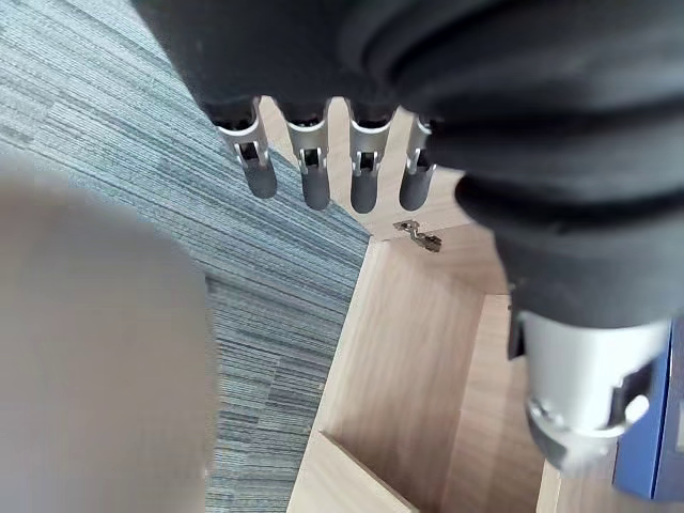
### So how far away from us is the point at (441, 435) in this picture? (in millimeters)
762 mm.

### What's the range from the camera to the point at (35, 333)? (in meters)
0.076 m.

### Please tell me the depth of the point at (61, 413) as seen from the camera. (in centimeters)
7.4 cm.

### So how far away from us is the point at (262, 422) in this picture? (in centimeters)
62.0 cm.

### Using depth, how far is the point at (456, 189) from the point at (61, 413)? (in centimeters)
10.0 cm.

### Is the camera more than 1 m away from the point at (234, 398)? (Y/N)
N.

